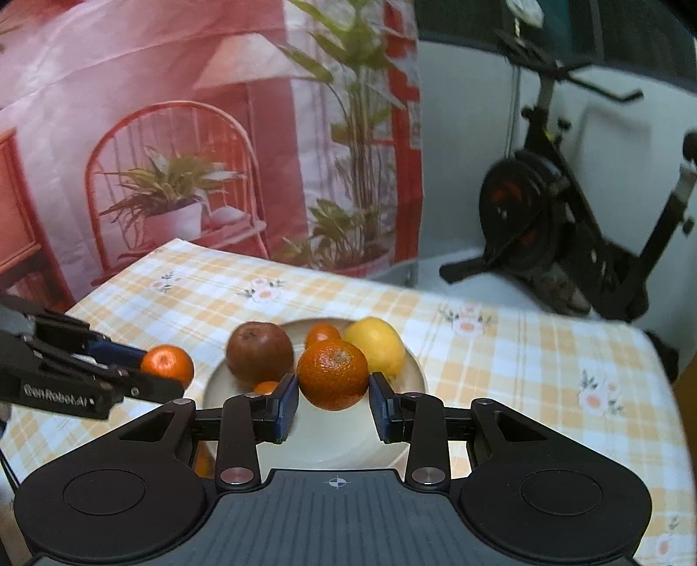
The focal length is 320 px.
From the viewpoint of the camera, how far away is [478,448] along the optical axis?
0.072m

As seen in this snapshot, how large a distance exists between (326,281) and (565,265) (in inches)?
38.67

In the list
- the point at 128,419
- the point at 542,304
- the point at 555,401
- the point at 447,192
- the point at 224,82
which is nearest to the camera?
the point at 555,401

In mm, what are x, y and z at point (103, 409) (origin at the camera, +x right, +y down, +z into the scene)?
(-115, 52, 125)

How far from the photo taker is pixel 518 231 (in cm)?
108.7

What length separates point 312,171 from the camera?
2.549ft

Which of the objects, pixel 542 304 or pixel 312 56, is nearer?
pixel 312 56

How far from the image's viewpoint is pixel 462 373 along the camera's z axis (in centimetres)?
29.9

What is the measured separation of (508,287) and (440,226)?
1.357 feet

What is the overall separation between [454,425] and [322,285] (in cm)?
38.1

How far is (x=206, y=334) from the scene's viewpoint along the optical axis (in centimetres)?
38.3

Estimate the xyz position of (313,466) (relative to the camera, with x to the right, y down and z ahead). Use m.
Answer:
(-0.016, 0.127, 0.232)

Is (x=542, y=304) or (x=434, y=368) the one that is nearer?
(x=434, y=368)

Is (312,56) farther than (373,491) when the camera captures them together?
Yes

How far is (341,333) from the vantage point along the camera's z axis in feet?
1.086

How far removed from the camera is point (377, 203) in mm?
905

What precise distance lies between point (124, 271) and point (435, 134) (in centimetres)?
121.0

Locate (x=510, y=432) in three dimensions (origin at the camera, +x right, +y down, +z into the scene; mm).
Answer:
(47, 34, 73)

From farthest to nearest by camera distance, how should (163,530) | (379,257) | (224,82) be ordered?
(379,257) > (224,82) > (163,530)

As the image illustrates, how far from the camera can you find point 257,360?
0.883 ft

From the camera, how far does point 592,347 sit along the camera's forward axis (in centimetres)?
29.7

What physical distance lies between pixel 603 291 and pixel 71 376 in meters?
1.193

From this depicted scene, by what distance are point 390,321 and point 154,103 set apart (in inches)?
25.43
